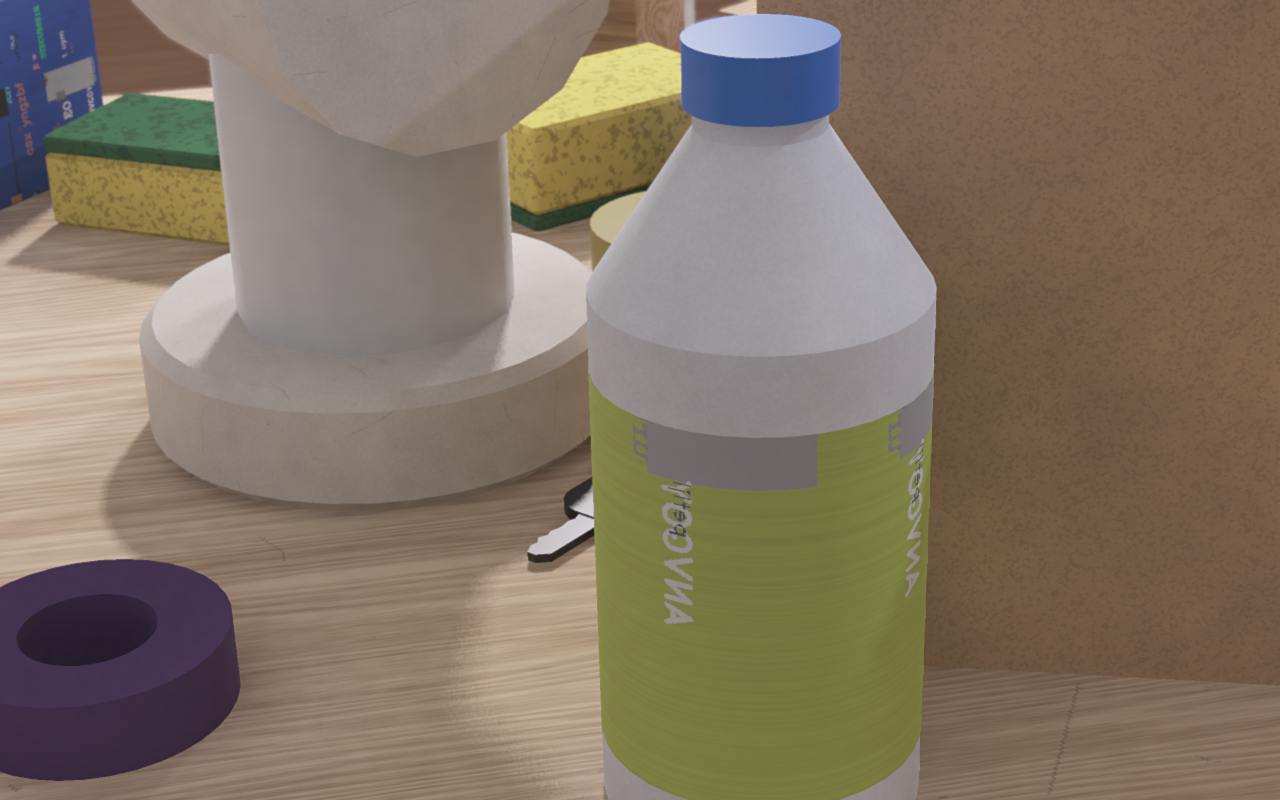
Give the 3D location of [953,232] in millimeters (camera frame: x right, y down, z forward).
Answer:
(67, -36, 470)

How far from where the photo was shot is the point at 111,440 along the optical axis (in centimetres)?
63.8

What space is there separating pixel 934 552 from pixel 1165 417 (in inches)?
2.41

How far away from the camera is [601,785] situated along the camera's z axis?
18.75 inches

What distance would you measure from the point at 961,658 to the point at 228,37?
0.240 metres

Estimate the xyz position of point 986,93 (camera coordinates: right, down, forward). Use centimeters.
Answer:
(7.2, -6.4, 45.6)

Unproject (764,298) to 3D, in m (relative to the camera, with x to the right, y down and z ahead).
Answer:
(0.023, -0.019, 0.400)

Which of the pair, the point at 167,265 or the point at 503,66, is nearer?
the point at 503,66

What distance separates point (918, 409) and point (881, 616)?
0.042 metres

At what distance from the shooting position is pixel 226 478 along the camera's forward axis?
0.599m

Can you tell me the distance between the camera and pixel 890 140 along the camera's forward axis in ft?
1.521

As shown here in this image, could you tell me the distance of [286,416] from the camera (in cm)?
58.1

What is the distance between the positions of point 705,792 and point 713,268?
111mm

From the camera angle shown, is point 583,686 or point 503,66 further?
point 503,66

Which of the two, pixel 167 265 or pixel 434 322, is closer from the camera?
pixel 434 322

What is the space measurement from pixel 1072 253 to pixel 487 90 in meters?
0.173

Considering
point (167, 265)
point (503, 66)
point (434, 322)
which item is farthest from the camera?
point (167, 265)

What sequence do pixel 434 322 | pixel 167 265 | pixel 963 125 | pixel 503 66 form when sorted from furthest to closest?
pixel 167 265, pixel 434 322, pixel 503 66, pixel 963 125

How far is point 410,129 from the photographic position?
56.0 centimetres

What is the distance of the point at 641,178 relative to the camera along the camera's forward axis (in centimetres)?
80.4

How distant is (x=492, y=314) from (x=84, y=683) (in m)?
0.182

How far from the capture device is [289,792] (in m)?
0.477

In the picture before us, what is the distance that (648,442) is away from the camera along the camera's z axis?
416 millimetres
